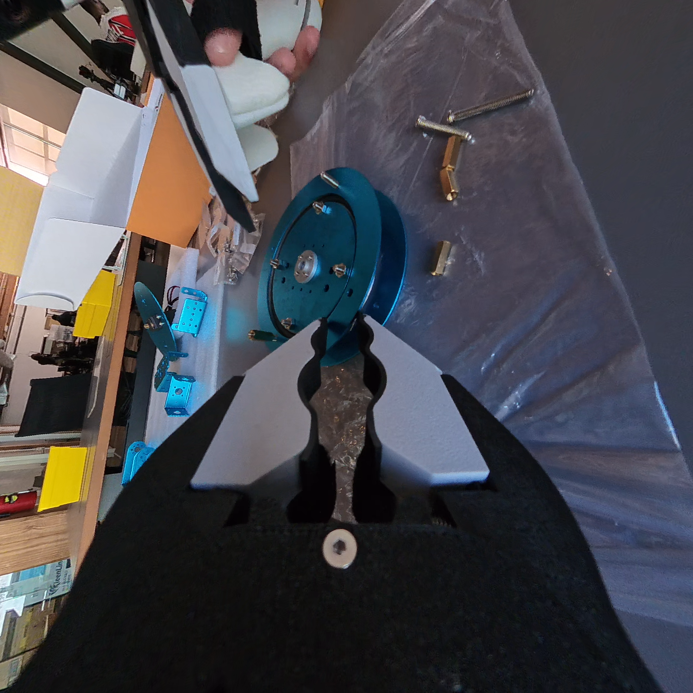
<question>Checking: how far is pixel (579, 304) from my camera right now? Tell me briefly.</question>
<answer>The range from the camera to pixel (579, 304) is 100 millimetres.</answer>
<question>Checking: how far is pixel (100, 476) from my camera right now? Tell me briefly.</question>
<answer>The range from the camera to pixel (100, 476) is 929 millimetres.</answer>
<question>Checking: how far is pixel (71, 2) from my camera right now? Tell me briefly.</question>
<answer>The range from the camera to pixel (71, 2) is 172 millimetres.</answer>
